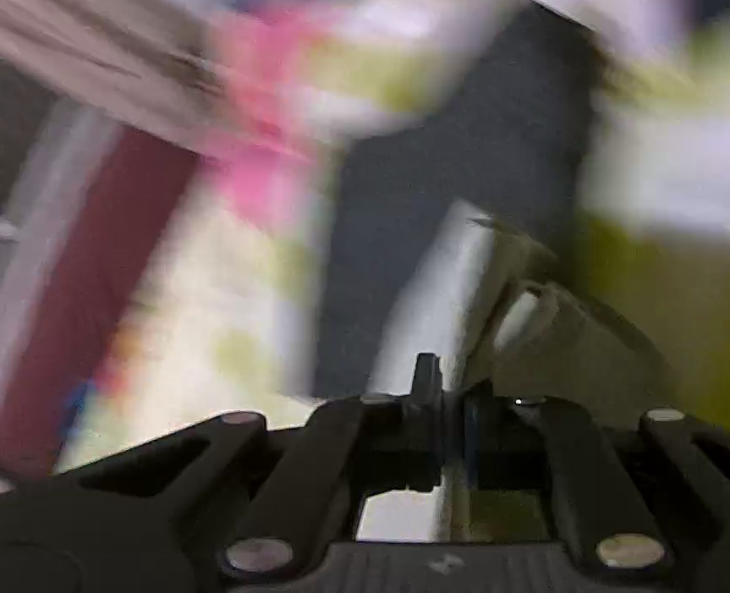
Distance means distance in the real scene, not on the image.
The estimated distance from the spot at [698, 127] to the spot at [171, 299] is 99.0 centimeters.
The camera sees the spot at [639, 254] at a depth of 23.3 centimeters.
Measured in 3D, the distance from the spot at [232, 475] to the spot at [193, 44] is 225.3 centimeters.
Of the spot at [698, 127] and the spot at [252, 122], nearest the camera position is the spot at [698, 127].
